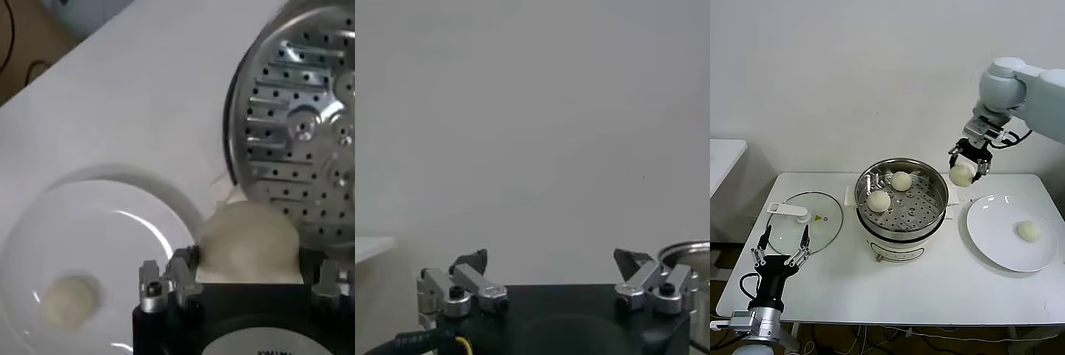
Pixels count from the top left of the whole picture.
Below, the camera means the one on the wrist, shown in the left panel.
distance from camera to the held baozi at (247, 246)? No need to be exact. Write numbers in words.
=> eight inches
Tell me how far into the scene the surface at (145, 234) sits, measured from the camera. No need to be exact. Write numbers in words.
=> twenty-one inches
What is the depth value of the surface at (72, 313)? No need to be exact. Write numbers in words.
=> twenty inches
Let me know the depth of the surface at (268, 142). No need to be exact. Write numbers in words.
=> fourteen inches
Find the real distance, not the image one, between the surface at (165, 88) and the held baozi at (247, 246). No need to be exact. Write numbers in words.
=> fourteen inches
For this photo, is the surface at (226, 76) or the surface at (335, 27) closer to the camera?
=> the surface at (335, 27)
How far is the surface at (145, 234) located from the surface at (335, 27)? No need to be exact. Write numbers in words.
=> sixteen inches
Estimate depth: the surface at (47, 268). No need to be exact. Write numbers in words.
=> twenty-two inches
